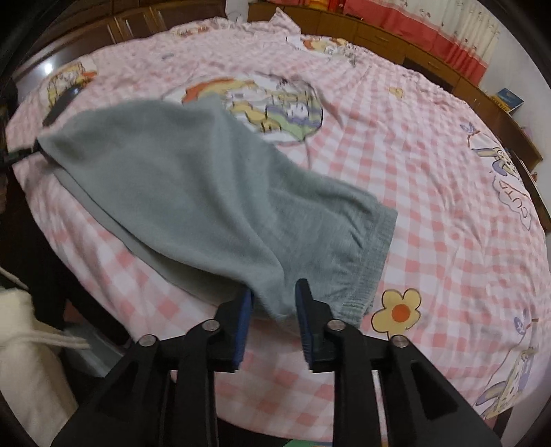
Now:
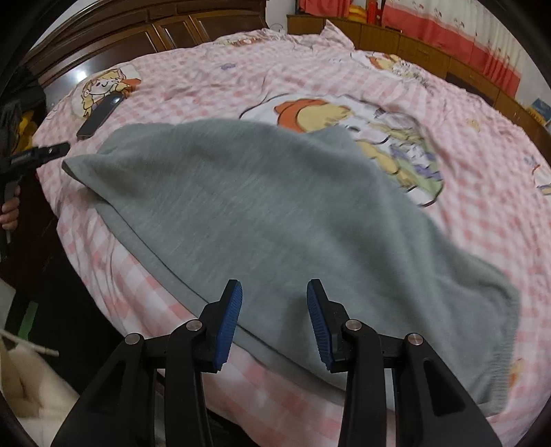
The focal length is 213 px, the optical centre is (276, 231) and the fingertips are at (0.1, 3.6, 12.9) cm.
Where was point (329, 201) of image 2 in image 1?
[181, 142]
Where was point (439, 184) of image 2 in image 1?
[313, 129]
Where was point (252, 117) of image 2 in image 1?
[169, 97]
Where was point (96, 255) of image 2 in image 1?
[52, 205]
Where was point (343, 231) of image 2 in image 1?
[187, 158]
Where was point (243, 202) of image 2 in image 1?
[138, 152]
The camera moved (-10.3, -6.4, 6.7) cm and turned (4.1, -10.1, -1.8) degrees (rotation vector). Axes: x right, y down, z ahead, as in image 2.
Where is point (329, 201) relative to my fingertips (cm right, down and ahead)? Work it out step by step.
In image 1: (181, 142)
Lens distortion: too large to triangulate
Depth by eye ≈ 16.7 cm
Right of the camera ≈ 4.3 cm
Down from the camera ≈ -2.4 cm
From the fingertips = (right, down, depth) − fingertips = (4.3, -2.4, 16.7) − (0.1, 3.6, 12.9) = (4.2, -6.0, 3.8) cm
Is that point where the fingertips would close? no
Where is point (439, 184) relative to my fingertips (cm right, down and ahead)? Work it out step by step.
In image 1: (313, 129)
Lens distortion: too large to triangulate
Depth by eye ≈ 20.7 cm
Right of the camera ≈ 20.9 cm
Down from the camera ≈ -6.0 cm
From the fingertips = (right, down, depth) − fingertips = (20.9, -6.0, 20.7) − (0.1, 3.6, 12.9) = (20.8, -9.6, 7.8) cm
Is that point where the fingertips would close? no
